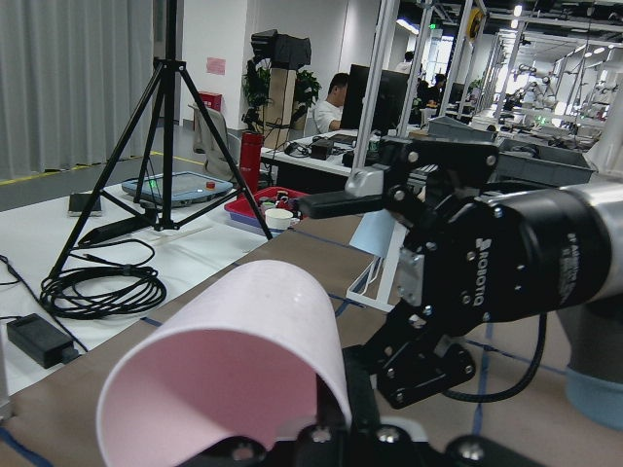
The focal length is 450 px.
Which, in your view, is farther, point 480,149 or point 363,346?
point 363,346

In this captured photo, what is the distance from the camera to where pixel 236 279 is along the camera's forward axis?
17.3cm

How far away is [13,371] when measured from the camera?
630mm

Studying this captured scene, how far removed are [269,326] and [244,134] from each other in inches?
51.66

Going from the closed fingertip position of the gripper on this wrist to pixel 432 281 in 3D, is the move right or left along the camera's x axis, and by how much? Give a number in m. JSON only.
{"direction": "right", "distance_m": 0.052}

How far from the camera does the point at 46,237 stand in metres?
1.031

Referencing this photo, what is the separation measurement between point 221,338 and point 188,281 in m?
0.774

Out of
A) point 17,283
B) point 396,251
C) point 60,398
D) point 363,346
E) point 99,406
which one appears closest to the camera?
point 99,406

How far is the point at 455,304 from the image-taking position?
9.90 inches

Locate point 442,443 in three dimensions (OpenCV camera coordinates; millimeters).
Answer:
(148, 240, 521)

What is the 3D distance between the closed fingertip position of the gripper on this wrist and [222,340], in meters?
0.067

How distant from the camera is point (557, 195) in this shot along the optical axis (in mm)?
263

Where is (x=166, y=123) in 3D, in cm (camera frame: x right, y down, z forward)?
(-32.9, -25.2, 101.0)

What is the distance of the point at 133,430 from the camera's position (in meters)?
0.148

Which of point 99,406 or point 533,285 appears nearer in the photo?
point 99,406

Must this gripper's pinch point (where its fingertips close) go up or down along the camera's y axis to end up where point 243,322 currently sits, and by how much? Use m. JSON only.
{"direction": "up", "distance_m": 0.032}

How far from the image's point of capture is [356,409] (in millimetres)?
130

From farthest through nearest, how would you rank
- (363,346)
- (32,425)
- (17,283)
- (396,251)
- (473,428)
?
(17,283)
(396,251)
(473,428)
(32,425)
(363,346)

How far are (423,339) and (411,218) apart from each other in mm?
71

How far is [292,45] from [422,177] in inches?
81.39

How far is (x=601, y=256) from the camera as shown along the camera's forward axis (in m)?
0.251

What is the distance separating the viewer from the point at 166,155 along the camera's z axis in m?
1.034

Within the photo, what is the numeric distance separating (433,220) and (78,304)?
0.710 m

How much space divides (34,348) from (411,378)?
0.606m

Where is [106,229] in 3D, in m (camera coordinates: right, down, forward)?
(-0.490, -0.015, 1.067)

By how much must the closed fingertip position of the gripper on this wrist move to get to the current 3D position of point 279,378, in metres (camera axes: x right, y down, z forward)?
(-0.027, 0.006, 0.039)

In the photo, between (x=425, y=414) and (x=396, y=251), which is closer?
(x=425, y=414)
